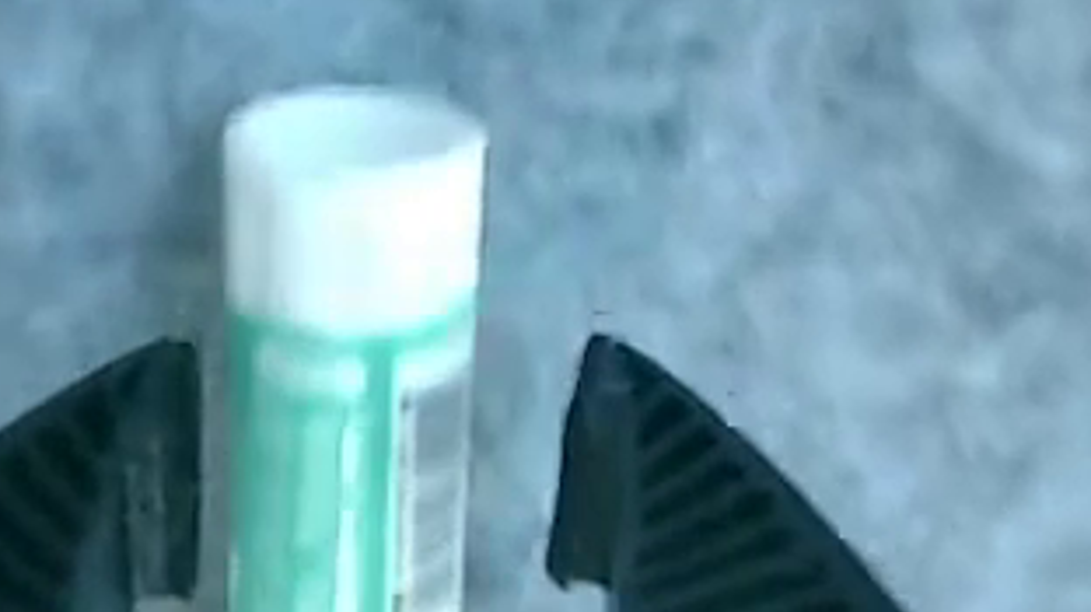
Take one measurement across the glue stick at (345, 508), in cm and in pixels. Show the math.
Actual size ≈ 1.8 cm
Opposite edges: (229, 508), (463, 508)
Size in pixels = 463 − 229 = 234 px
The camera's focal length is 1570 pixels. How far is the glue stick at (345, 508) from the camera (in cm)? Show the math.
Distance = focal length × actual size / size in pixels = 1570 × 1.8 / 234 = 12.1 cm
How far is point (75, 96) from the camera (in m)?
0.133
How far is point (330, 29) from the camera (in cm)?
13.1
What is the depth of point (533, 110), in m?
0.133
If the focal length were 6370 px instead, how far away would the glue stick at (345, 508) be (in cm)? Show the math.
Distance = focal length × actual size / size in pixels = 6370 × 1.8 / 234 = 49.0 cm
